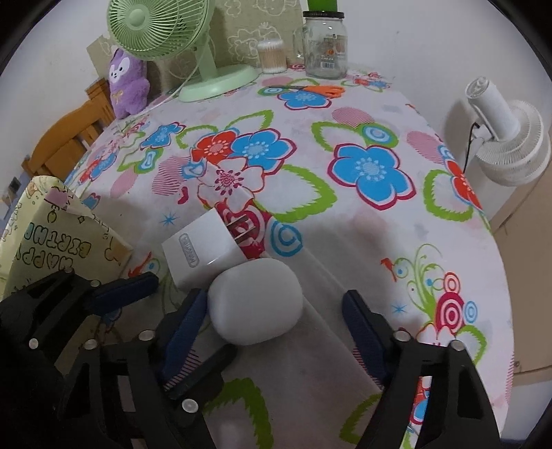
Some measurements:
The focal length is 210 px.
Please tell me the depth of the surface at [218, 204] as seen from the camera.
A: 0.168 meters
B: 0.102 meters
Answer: A
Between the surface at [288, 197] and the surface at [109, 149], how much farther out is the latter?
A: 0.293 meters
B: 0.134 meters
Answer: B
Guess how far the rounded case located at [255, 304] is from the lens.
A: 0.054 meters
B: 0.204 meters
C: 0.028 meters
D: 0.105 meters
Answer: D
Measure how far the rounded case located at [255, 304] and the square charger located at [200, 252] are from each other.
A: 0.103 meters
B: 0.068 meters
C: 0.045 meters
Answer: C
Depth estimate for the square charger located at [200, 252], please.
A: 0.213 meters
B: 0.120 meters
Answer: B
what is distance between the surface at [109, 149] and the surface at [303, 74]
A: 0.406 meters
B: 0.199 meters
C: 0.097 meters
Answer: A
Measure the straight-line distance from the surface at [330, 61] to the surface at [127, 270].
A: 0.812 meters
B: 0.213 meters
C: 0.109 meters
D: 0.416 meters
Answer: D
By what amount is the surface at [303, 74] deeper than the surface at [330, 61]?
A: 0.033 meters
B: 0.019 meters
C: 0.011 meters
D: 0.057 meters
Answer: D
